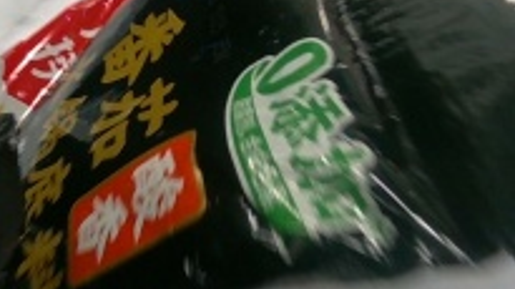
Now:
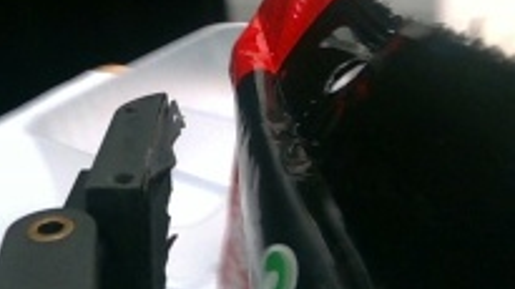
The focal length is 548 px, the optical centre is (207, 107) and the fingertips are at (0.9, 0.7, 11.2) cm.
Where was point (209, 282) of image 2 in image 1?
[9, 38]
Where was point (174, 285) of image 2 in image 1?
out of view
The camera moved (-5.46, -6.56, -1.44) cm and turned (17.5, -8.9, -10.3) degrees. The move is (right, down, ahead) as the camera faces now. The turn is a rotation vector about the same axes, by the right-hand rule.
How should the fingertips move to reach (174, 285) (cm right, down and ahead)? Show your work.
Match in image 1: out of view, so can't triangulate
Estimated depth: about 34.0 cm
Right of the camera = (x - centre x) * depth / focal length = (174 - 207) * 34.0 / 548 = -2.0 cm
Down from the camera = (y - centre y) * depth / focal length = (285 - 107) * 34.0 / 548 = 11.0 cm
Offset = (right, down, depth) - fingertips = (-2.0, 11.0, 34.0) - (0.9, 0.7, 11.2) = (-2.9, 10.3, 22.8) cm
Would the fingertips close on that exact spot? no
